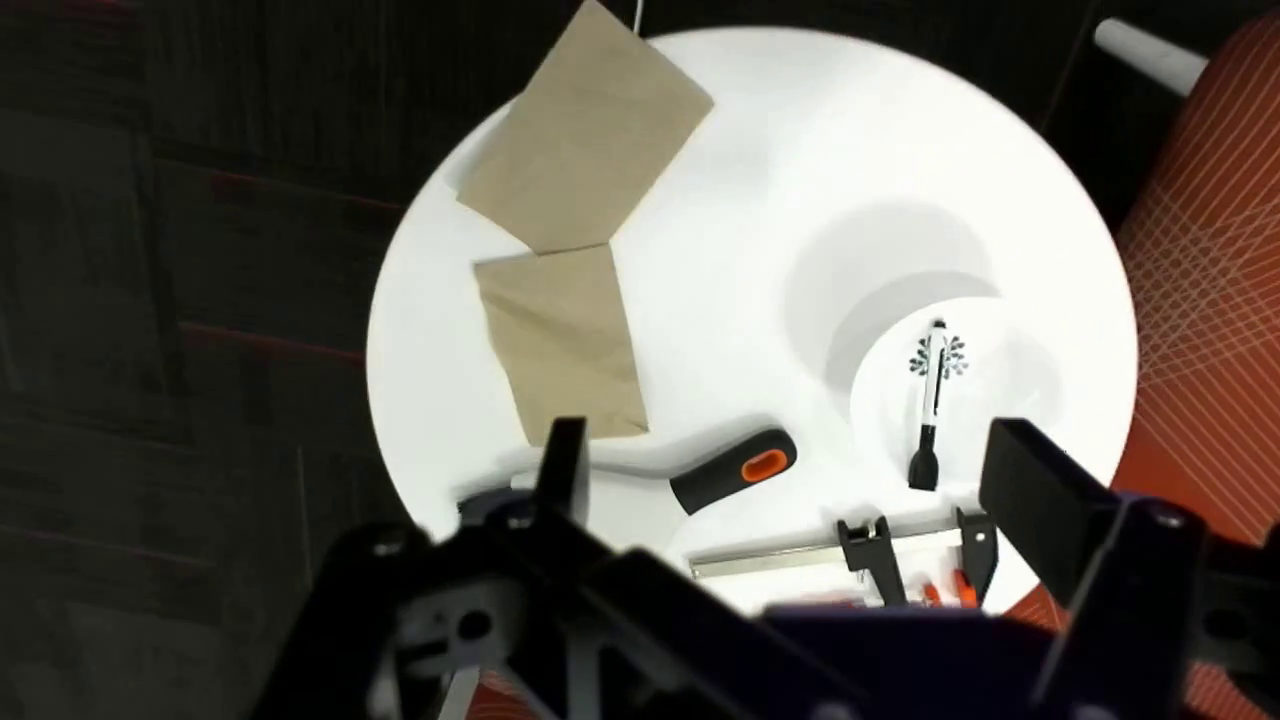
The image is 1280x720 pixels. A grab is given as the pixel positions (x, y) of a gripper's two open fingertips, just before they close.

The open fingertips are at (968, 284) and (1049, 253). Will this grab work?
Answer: No

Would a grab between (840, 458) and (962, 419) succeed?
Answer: Yes

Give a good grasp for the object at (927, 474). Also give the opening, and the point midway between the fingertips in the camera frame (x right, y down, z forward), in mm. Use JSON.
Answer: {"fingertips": [[901, 365], [952, 381]], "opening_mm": 40, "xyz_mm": [203, 8, 530]}

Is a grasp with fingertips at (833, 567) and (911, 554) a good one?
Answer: Yes

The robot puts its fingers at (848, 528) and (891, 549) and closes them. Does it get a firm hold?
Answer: No

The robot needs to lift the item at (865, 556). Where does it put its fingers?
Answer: [[870, 588], [908, 554]]

